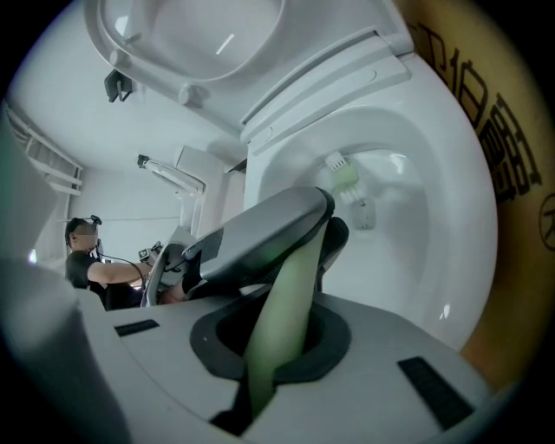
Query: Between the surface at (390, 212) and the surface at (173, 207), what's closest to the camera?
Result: surface at (390, 212)
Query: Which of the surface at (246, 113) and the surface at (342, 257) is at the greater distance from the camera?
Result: surface at (342, 257)
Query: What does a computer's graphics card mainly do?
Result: It processes and renders images for display on a screen.
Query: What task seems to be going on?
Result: The gripper seems to be cleaning a toilet.
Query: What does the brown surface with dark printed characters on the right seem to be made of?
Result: It seems to be made of cardboard.
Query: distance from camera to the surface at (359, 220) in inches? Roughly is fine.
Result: 14
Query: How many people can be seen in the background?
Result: One person
